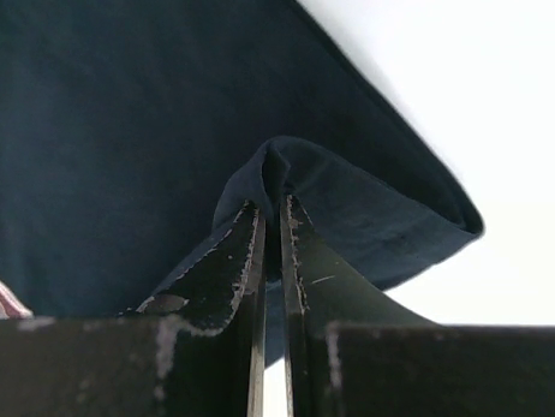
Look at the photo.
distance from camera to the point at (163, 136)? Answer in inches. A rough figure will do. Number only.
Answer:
10
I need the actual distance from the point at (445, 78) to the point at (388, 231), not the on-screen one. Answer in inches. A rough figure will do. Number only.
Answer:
3
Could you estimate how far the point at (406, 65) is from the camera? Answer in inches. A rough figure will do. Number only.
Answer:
8
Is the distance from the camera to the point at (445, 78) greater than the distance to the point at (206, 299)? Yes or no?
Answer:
Yes
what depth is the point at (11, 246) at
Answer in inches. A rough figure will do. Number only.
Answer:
12
